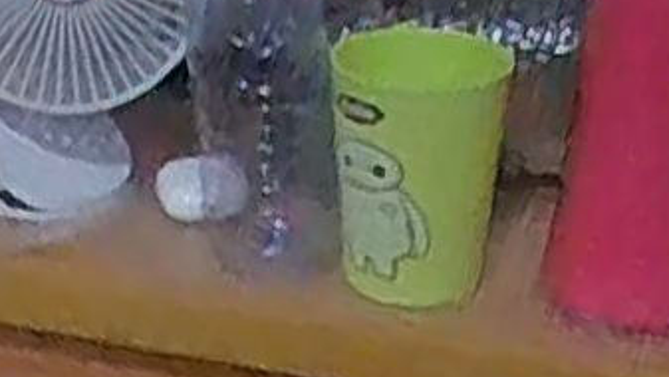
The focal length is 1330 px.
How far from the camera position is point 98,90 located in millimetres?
660

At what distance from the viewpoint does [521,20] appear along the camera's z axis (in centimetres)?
80.0

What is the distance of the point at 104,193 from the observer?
2.417ft

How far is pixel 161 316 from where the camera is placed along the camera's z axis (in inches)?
26.51

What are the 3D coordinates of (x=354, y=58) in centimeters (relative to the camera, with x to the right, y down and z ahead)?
(0.9, -6.2, 63.5)

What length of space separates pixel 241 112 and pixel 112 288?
0.114 metres

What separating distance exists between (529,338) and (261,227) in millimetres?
140

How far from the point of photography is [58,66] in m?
0.661

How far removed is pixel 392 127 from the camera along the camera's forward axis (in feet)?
1.972

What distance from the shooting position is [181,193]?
693 mm

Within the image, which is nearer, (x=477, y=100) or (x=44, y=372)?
(x=477, y=100)

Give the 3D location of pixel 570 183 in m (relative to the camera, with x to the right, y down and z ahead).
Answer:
(0.138, -0.003, 0.787)

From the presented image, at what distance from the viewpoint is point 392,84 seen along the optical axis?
2.006ft

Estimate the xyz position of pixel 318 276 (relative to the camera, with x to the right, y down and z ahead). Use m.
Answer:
(-0.008, 0.043, 0.653)

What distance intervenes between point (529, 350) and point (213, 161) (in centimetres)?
18.1

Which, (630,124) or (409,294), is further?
(630,124)

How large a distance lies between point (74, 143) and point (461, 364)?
9.86 inches

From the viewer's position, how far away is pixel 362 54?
24.98 inches

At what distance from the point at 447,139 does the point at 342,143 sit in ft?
0.168

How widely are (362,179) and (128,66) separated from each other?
0.140 meters
